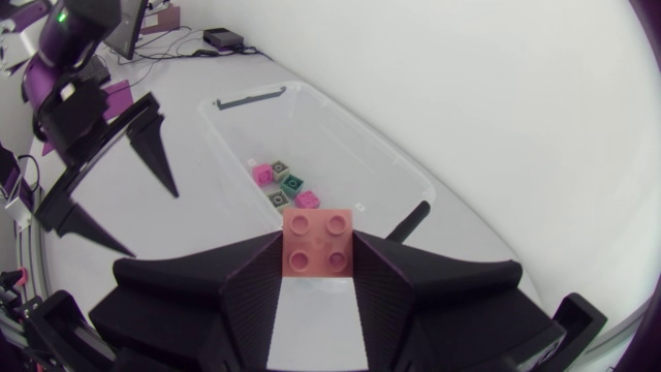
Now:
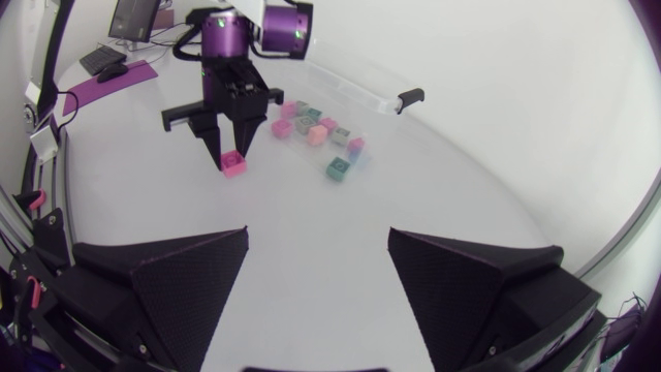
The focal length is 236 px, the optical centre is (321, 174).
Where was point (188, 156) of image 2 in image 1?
[145, 245]
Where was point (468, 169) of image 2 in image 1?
[477, 243]
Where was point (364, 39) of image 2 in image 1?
[372, 64]
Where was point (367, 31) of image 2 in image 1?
[377, 54]
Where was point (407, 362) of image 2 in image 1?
out of view
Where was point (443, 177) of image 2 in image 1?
hidden
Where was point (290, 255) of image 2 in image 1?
out of view
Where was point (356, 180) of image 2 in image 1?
[331, 287]
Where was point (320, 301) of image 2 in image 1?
out of view
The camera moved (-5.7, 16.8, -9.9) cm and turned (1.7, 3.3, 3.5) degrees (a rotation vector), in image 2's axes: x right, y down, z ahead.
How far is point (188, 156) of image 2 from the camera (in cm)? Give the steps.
Match in image 1: (145, 245)
Lens distortion: too large to triangulate
Depth by eye ~ 36.1 cm
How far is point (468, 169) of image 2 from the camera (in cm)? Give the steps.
Match in image 1: (477, 243)
Lens distortion: too large to triangulate
Depth by eye ~ 56.9 cm
